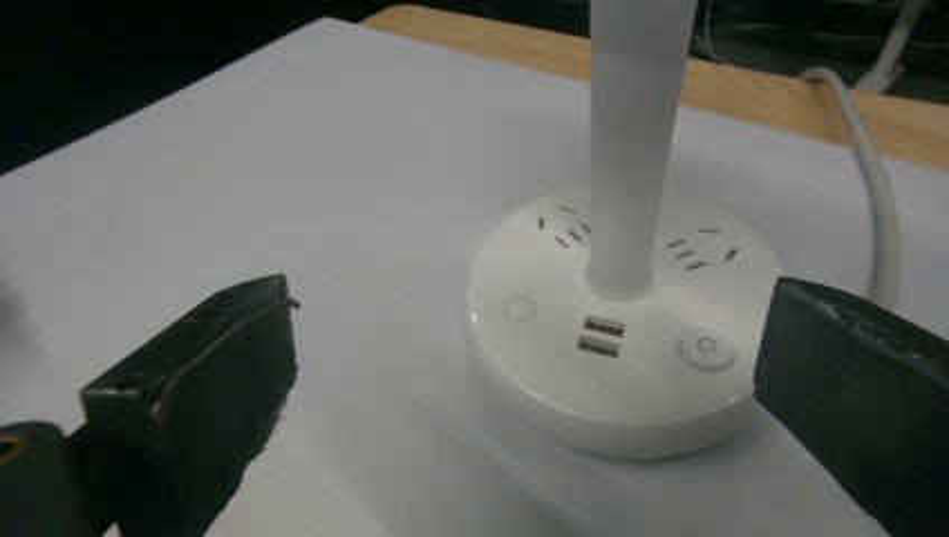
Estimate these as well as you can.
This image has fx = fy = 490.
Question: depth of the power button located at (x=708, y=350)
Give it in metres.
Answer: 0.153m

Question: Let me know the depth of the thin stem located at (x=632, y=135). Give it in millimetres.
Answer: 127mm

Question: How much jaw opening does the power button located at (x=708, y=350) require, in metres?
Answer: 0.015m

